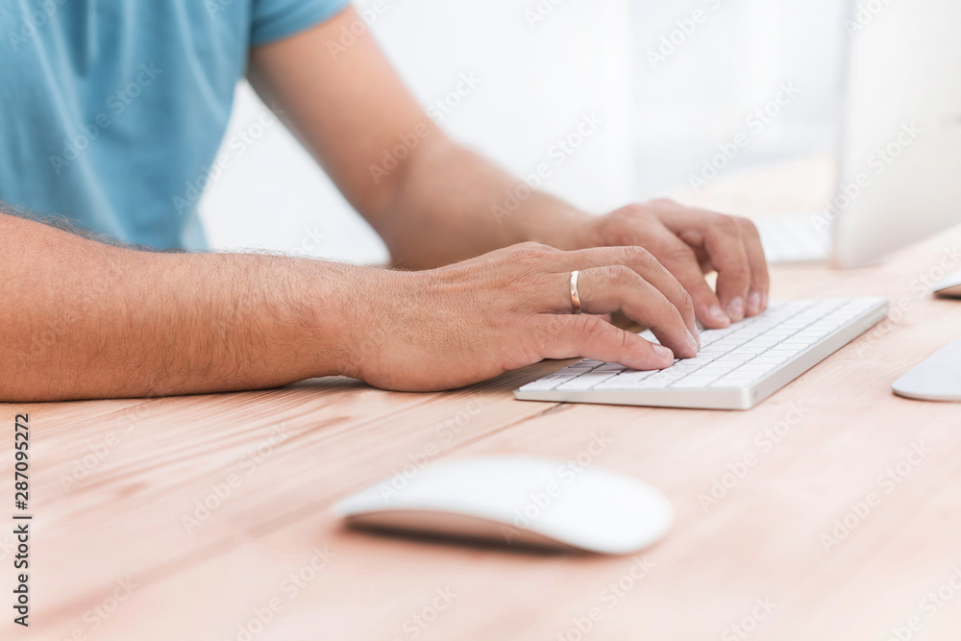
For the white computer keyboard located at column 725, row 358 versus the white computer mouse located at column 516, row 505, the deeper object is the white computer keyboard.
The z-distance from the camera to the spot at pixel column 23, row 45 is 0.849 metres.
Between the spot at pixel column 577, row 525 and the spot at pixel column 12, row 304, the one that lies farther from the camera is the spot at pixel column 12, row 304.
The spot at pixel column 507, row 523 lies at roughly 0.450 metres from the camera.
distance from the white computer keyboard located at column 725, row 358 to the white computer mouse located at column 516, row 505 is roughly 0.230 metres
